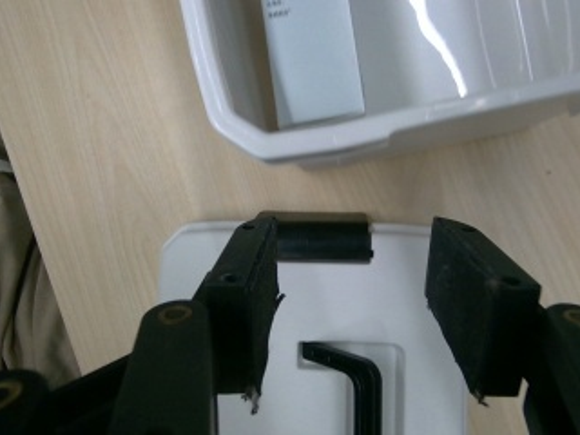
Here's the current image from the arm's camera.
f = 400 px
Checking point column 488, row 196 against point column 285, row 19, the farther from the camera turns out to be point column 488, row 196.
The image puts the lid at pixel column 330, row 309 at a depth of 22 centimetres.
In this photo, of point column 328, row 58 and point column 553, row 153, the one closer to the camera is point column 328, row 58.
